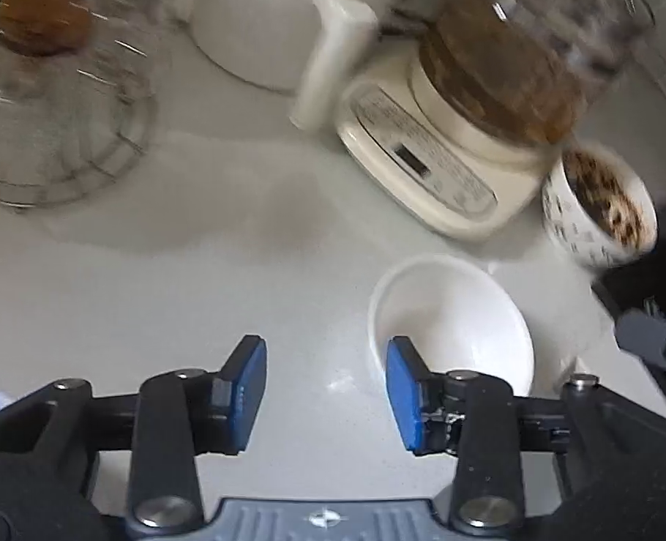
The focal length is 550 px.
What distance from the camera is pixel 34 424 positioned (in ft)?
0.28

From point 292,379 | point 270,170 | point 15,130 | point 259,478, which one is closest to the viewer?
point 15,130

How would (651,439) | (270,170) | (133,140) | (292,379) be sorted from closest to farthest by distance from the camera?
(651,439)
(292,379)
(133,140)
(270,170)

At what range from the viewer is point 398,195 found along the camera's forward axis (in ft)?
1.32

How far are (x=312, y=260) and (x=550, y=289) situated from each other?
21.9cm

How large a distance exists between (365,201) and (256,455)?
21.2 cm

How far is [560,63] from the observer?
356mm

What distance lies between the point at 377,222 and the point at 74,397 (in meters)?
0.34

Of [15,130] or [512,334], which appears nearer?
[15,130]

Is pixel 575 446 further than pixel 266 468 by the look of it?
No

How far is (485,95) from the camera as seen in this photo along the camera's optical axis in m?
0.40

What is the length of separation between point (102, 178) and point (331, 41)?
0.591 feet

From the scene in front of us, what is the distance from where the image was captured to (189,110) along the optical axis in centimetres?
40.5

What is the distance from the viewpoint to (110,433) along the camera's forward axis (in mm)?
96

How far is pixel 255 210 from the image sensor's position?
1.265ft

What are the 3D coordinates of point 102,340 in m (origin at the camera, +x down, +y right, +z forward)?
(0.043, -0.136, 0.304)

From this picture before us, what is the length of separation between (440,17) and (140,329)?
0.33 m

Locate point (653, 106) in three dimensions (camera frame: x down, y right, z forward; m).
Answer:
(-0.246, 0.506, 0.729)

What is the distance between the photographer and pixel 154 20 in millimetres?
325

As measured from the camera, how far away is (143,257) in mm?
338

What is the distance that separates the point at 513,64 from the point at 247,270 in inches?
9.60

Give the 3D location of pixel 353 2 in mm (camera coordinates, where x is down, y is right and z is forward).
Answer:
(-173, 13, 328)

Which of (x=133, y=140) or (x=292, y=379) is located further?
(x=133, y=140)
